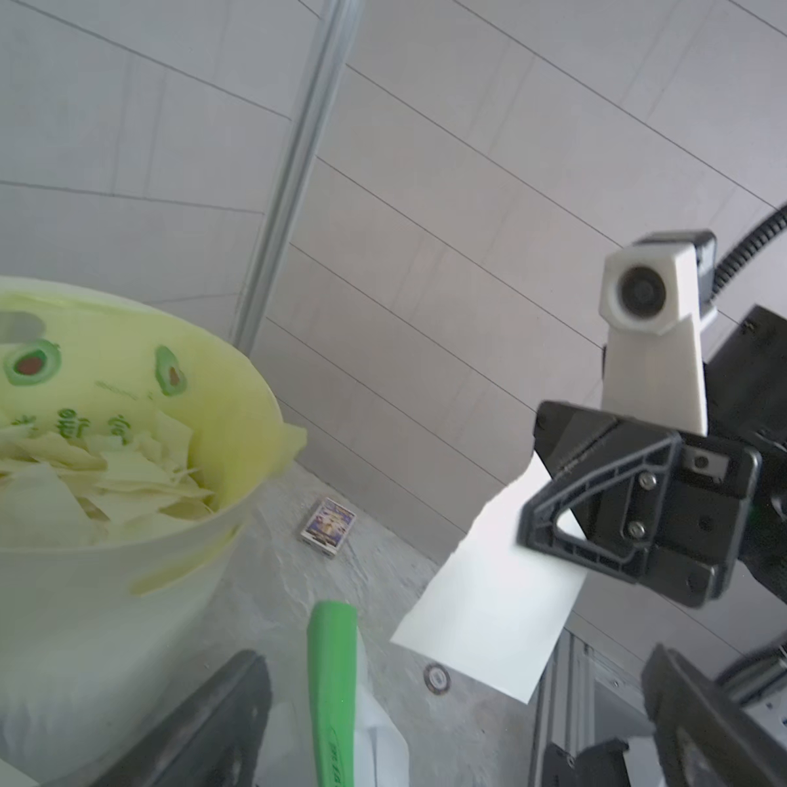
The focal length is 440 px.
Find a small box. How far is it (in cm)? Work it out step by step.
Location: (330, 523)
Endpoints: (316, 546), (341, 505)
Size in pixels = √((341 - 316)² + (546 - 505)²) = 48 px
Physical size ≈ 7.6 cm
Distance = focal length × physical size / size in pixels = 440 × 7.6 / 48 = 69.7 cm
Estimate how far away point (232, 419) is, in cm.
40.6
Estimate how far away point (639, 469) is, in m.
0.19
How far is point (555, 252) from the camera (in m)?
0.61
